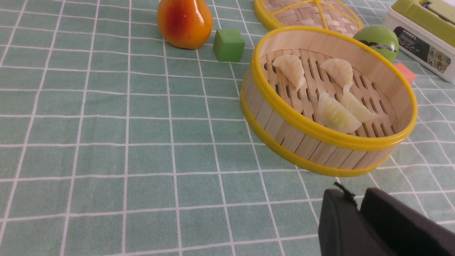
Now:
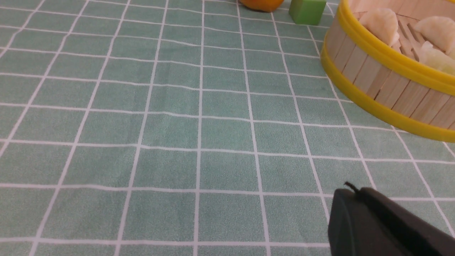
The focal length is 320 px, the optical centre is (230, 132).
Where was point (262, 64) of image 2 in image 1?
[186, 111]
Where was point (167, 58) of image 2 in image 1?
[93, 111]
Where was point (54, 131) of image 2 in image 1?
out of view
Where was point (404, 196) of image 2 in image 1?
[299, 234]
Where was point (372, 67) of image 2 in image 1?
[277, 120]
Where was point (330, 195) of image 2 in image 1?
[240, 242]
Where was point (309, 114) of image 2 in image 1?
[227, 161]
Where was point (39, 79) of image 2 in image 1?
out of view
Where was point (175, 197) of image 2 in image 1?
out of view
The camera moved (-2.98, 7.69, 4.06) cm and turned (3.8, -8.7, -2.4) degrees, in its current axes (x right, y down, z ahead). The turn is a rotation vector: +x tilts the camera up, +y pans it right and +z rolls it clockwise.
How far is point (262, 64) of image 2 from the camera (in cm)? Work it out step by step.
In image 1: (186, 111)
Lens distortion: small
With the camera's turn undone = (186, 111) rotated by (-3.8, 8.7, 2.4) degrees = (235, 132)
Parallax in y = 132 - 64 = 68 px
Pixels from centre = 132 - 132 = 0 px
Depth = (focal length * move down - pixels from centre * move ahead) / parallax = (320 * 7.69 - 0 * 4.06) / 68 = (2460.8 - 0) / 68 = 2460.8 / 68 = 36.2 cm
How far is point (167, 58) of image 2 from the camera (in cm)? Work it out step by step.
In image 1: (93, 111)
Lens distortion: small
With the camera's turn undone = (93, 111) rotated by (-3.8, 8.7, 2.4) degrees = (148, 128)
Parallax in y = 128 - 58 = 70 px
Pixels from centre = 128 - 132 = -4 px
Depth = (focal length * move down - pixels from centre * move ahead) / parallax = (320 * 7.69 - (-4) * 4.06) / 70 = (2460.8 - (-16.24)) / 70 = 2477.04 / 70 = 35.4 cm
